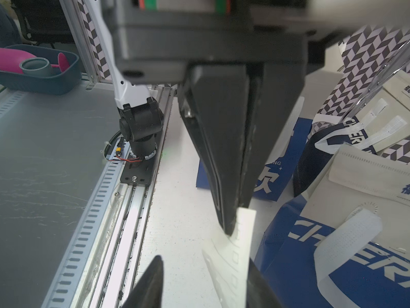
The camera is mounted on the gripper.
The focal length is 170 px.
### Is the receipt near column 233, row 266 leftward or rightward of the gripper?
Right

